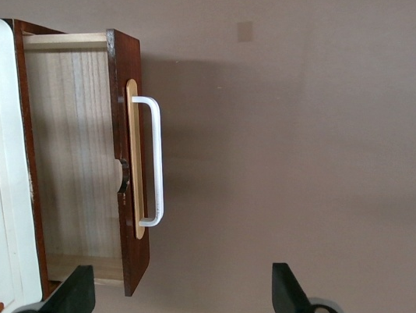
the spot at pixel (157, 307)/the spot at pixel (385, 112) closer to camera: spot at pixel (385, 112)
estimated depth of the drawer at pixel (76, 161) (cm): 41.1
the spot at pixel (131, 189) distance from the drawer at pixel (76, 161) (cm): 9.4
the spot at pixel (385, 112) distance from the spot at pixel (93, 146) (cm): 43.5
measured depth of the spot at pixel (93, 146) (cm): 40.4
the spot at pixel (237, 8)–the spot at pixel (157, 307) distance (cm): 57.7
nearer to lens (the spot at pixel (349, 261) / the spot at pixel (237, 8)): spot at pixel (237, 8)
